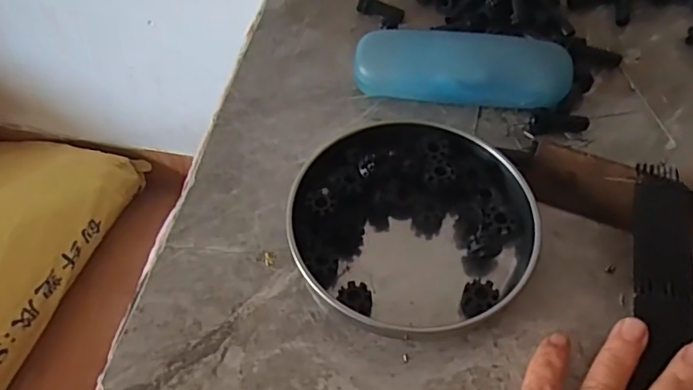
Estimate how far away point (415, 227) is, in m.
0.311
